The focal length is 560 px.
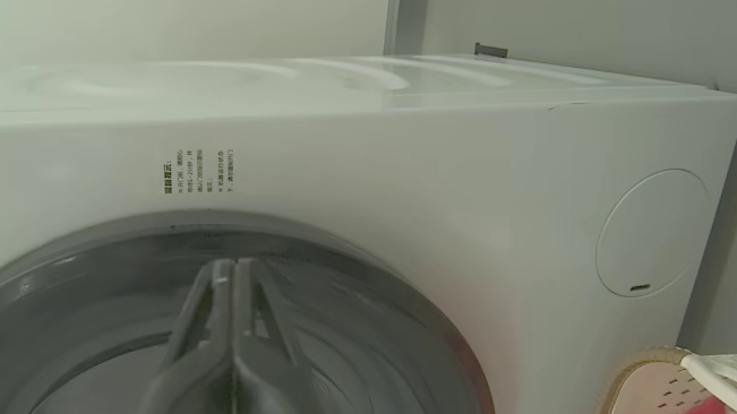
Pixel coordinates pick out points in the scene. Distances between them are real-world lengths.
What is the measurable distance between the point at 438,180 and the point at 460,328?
0.415ft

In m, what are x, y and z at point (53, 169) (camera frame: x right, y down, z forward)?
(-0.203, -0.027, 0.335)

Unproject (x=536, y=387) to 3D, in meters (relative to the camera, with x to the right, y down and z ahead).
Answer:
(0.145, 0.159, 0.511)

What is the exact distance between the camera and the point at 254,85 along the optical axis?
49.7 centimetres

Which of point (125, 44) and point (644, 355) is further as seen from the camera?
point (125, 44)

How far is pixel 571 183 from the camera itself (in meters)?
0.465

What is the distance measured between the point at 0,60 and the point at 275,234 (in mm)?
685

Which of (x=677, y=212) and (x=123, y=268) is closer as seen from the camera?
(x=123, y=268)

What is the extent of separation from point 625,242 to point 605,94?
12.1 cm

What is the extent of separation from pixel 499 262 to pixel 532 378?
121mm

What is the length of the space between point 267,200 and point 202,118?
2.82 inches

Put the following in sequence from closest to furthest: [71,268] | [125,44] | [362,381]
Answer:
[71,268]
[362,381]
[125,44]

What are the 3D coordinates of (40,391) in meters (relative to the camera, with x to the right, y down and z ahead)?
(-0.235, 0.133, 0.355)

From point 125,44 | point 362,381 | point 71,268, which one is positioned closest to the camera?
point 71,268

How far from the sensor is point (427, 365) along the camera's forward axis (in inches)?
16.86

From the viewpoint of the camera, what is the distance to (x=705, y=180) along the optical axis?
0.505 metres

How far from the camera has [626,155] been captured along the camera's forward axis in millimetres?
476

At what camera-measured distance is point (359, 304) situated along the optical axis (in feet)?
1.311

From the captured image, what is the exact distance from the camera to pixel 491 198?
44.5 cm

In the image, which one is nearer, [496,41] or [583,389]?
[583,389]

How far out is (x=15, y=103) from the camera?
0.371 meters

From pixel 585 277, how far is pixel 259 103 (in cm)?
30.2

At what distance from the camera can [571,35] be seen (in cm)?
72.1
